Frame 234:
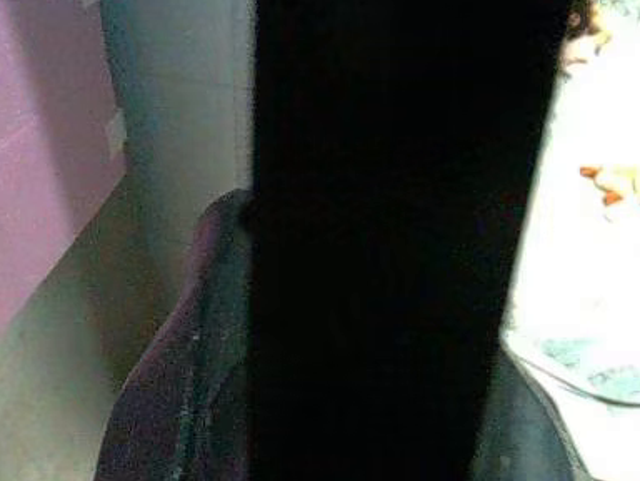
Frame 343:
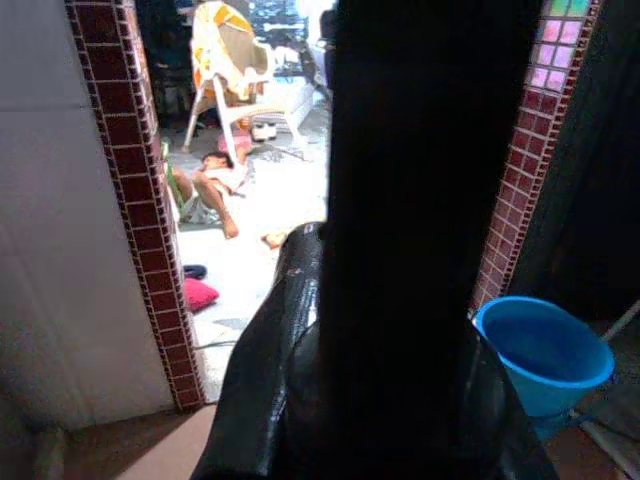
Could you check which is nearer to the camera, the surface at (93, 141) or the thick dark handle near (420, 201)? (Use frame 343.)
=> the thick dark handle near (420, 201)
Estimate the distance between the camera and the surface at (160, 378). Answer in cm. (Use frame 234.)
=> 6.6 cm
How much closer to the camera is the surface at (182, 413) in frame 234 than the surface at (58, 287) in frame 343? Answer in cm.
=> 70.4 cm
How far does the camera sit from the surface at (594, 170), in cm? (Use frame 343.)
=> 99.1 cm
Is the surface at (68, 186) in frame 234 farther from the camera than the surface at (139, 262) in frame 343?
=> no
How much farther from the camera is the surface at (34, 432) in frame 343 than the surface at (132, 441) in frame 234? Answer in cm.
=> 84.5 cm
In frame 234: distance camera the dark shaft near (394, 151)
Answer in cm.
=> 5.2 cm
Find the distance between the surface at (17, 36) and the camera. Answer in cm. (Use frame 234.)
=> 42.4 cm
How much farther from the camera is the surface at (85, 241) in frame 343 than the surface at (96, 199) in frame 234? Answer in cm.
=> 14.1 cm
